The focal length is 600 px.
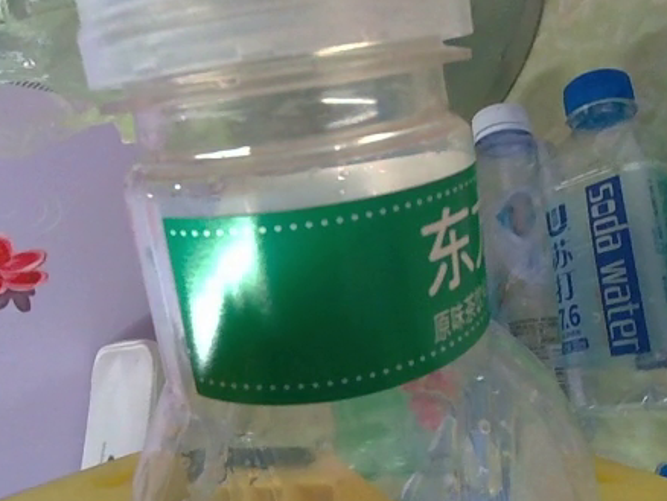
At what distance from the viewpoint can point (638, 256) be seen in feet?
0.77

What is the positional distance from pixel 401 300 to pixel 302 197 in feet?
0.06

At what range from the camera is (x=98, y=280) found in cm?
72.3

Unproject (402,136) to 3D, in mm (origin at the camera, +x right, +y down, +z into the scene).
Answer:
(9, -15, 76)

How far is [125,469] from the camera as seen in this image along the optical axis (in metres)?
0.08

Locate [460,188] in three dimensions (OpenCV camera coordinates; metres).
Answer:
(0.017, -0.008, 0.079)

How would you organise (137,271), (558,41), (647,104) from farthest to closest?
1. (137,271)
2. (558,41)
3. (647,104)

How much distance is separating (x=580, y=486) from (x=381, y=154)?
0.05 metres

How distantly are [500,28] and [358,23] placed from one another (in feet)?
1.03

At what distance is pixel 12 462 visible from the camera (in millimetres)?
661

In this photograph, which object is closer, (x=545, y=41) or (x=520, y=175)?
(x=520, y=175)

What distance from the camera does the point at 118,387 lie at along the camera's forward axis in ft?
2.03

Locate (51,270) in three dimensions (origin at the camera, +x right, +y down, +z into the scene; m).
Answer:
(-0.329, 0.023, 0.693)

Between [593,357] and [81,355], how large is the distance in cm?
62.3

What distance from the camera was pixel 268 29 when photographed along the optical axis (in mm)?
70

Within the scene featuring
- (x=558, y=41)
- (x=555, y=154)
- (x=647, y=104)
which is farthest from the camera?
(x=558, y=41)

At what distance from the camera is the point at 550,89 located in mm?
354

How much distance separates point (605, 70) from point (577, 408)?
15.9 centimetres

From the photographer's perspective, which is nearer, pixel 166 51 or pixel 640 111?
pixel 166 51

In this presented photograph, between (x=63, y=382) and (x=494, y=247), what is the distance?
1.895ft

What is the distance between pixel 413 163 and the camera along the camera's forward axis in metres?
0.07

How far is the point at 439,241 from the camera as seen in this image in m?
0.08

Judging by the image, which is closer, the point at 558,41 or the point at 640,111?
the point at 640,111
